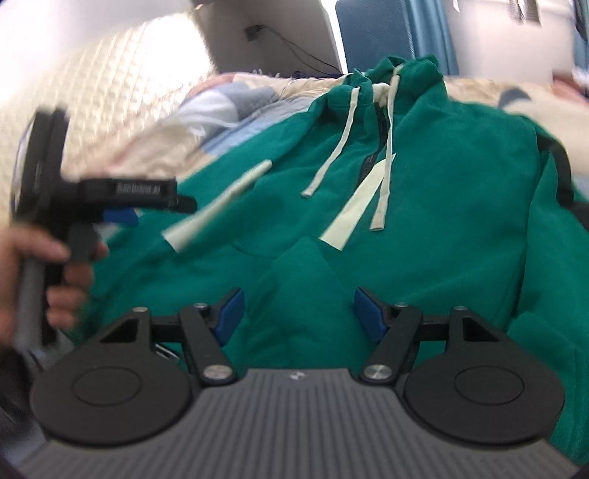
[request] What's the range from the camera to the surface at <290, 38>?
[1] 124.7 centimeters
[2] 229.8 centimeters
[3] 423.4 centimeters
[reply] [1] 124.7 centimeters
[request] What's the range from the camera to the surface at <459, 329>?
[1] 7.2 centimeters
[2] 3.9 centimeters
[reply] [1] 7.2 centimeters
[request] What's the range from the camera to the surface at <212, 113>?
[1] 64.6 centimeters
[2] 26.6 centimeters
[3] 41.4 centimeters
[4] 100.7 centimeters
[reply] [1] 64.6 centimeters
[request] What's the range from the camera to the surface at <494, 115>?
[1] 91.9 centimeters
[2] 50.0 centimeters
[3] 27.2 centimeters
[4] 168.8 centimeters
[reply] [3] 27.2 centimeters
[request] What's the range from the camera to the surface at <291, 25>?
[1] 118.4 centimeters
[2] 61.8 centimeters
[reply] [1] 118.4 centimeters
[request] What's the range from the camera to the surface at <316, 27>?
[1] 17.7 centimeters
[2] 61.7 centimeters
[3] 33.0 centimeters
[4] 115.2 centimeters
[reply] [4] 115.2 centimeters
